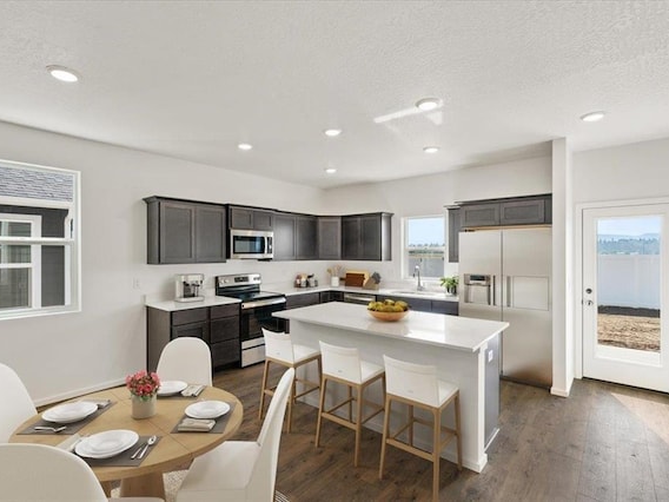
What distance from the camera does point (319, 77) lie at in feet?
7.93

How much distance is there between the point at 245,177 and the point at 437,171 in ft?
9.58

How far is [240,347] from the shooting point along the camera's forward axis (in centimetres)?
466

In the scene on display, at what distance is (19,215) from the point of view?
348 centimetres

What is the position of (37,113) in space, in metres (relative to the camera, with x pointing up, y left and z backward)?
(1.18, 2.55, -3.02)

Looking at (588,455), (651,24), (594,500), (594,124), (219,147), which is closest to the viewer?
(651,24)

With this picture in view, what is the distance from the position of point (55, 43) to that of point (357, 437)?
3086mm

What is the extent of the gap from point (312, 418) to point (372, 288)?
122 inches

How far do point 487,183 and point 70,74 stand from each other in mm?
4766

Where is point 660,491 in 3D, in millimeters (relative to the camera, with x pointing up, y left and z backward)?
(-1531, -2068, -2313)

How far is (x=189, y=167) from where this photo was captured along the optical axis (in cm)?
475

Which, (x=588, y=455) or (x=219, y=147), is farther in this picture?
(x=219, y=147)

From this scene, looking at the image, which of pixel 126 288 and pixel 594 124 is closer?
pixel 594 124

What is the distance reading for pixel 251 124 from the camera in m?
3.33

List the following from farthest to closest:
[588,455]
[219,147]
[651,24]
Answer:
[219,147] → [588,455] → [651,24]

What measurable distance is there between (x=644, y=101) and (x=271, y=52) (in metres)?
2.93

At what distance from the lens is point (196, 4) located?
1700mm

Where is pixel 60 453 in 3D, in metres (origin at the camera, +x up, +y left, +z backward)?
(-0.65, 0.88, -1.14)

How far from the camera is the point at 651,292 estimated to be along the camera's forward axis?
3.95 metres

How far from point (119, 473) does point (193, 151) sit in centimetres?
363

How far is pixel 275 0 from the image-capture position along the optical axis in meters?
1.68

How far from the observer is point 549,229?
4030 millimetres

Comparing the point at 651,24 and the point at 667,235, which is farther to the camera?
the point at 667,235
